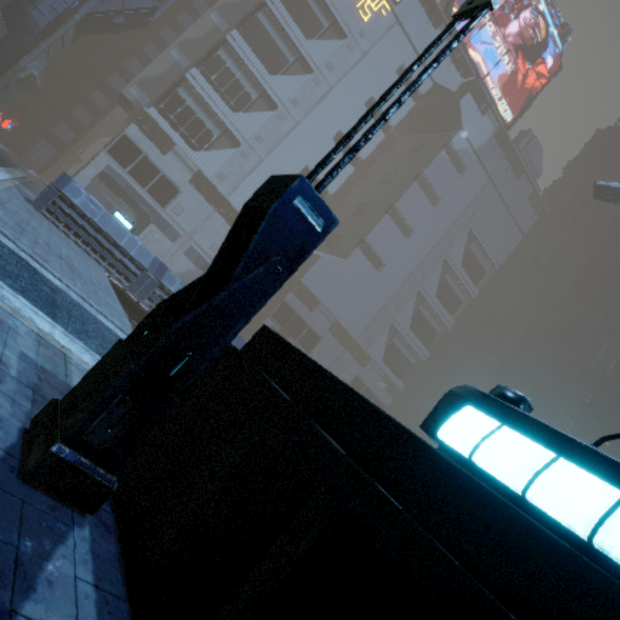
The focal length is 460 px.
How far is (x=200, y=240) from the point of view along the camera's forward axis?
47.6 metres

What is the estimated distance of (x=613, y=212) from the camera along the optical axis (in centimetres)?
7634

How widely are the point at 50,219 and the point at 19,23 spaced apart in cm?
2196

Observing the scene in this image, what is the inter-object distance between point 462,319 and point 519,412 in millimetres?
77550

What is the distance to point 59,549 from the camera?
2.94m

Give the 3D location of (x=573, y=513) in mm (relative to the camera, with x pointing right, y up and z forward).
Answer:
(1061, -811, 2120)

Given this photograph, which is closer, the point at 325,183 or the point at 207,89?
the point at 325,183

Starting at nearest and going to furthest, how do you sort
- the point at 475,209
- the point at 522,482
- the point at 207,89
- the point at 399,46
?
the point at 522,482 → the point at 207,89 → the point at 399,46 → the point at 475,209

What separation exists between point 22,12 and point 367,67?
1454 inches

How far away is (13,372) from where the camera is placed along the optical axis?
4325mm

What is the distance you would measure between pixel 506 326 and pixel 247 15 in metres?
57.8

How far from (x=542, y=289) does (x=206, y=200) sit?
54.5 meters

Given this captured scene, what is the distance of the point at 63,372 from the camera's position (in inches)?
214

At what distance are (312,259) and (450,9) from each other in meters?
35.8

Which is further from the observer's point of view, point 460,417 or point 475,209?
point 475,209

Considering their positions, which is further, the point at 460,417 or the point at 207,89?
the point at 207,89

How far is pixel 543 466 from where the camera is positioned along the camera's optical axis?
2316 mm

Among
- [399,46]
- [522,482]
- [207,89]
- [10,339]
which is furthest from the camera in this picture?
[399,46]

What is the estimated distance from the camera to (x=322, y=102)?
5035 cm

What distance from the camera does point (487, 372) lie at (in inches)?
2650

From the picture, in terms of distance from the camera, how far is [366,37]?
5090 cm

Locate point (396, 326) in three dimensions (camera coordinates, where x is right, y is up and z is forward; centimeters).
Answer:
(1145, -183, 6472)

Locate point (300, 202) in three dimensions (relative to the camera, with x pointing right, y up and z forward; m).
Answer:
(-0.08, 0.90, 3.68)
